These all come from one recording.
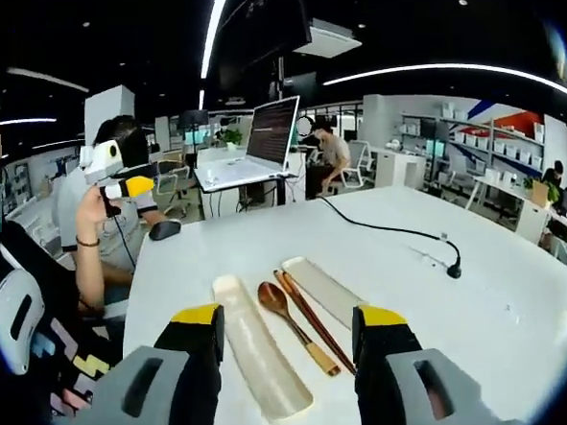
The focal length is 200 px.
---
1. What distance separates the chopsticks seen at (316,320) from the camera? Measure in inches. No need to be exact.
10 inches.
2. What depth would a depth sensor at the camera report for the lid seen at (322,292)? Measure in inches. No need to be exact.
12 inches.
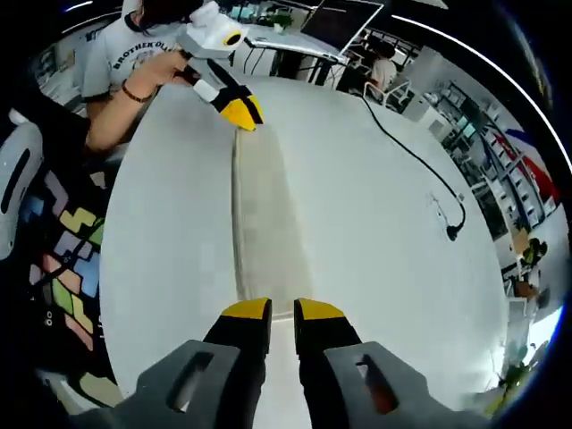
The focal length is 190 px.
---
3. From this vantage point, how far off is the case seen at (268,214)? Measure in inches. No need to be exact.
8 inches.
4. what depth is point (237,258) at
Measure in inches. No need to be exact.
7 inches.
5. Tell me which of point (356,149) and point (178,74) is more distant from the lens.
Point (356,149).
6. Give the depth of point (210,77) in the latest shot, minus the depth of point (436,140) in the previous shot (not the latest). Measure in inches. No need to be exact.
-96 inches.
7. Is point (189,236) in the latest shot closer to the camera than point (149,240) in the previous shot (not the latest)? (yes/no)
Yes.
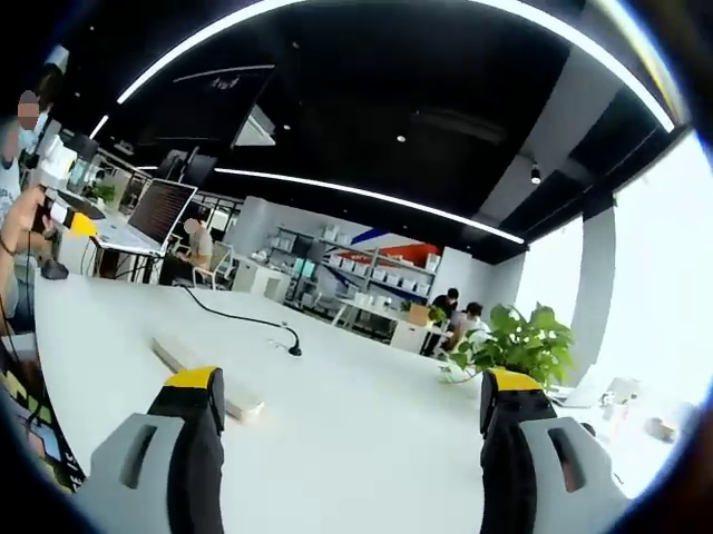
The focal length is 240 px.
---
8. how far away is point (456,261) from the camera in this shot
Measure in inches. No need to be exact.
197 inches.
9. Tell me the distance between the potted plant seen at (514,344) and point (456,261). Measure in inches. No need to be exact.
191 inches.
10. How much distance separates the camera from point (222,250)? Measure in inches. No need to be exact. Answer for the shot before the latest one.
7 inches.
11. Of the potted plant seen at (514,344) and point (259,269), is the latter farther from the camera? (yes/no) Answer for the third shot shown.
Yes.
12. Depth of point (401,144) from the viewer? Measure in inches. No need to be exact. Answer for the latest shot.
109 inches.
